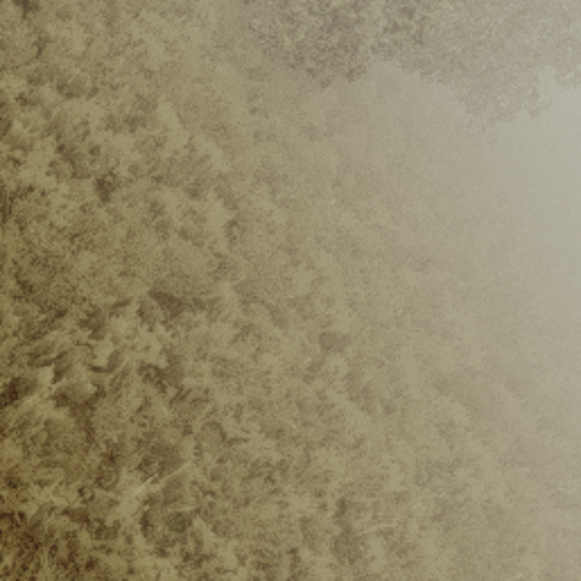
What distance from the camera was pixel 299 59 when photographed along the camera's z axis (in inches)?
466

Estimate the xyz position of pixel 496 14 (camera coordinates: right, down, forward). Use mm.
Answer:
(4052, -5473, 13816)

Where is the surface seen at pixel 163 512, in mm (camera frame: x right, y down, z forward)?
(-996, 1631, 5937)

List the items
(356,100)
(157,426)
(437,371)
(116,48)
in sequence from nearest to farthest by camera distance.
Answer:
1. (157,426)
2. (116,48)
3. (437,371)
4. (356,100)

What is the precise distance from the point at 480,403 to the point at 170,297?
5.47m

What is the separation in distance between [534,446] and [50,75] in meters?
8.93

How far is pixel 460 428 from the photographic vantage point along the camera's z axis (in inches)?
407

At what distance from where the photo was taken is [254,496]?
6.46m

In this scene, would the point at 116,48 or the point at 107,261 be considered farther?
the point at 116,48

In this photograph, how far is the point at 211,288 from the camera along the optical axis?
22.5 ft

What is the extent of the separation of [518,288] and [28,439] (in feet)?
40.4

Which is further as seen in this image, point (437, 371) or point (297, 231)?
point (437, 371)

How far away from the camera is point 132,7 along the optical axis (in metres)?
8.94

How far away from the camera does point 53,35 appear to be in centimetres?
717

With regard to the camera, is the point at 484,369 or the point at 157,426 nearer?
the point at 157,426

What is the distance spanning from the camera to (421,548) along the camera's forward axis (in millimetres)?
7837

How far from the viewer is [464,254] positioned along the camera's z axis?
14076 millimetres

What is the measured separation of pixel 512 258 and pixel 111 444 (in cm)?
1323

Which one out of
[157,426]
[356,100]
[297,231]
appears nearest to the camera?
[157,426]

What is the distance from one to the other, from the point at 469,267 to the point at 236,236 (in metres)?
6.86

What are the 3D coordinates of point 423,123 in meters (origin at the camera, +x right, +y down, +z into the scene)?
(3.12, -4.02, 16.87)

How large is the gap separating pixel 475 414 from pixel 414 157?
20.2 ft

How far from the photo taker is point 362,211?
1156 centimetres
